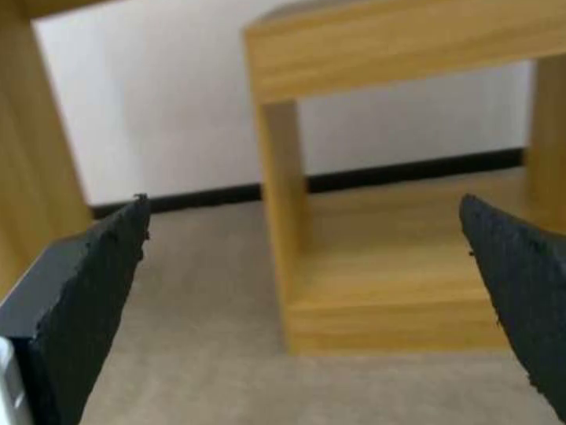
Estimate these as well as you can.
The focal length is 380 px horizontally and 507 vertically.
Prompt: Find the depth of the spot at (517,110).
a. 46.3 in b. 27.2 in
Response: a

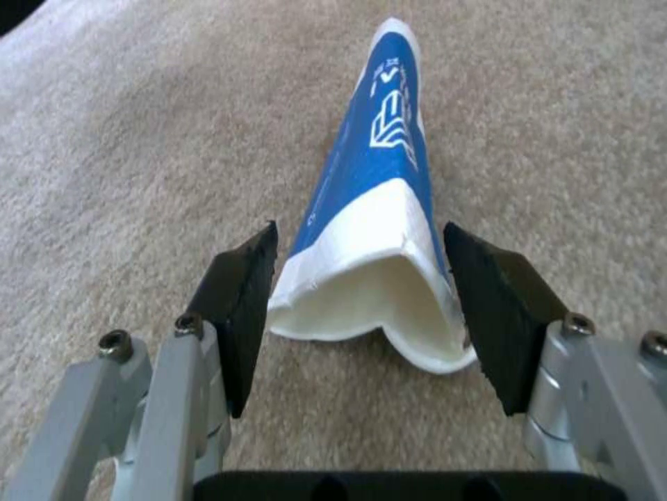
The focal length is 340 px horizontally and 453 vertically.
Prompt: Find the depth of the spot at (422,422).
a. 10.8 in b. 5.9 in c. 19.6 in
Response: b

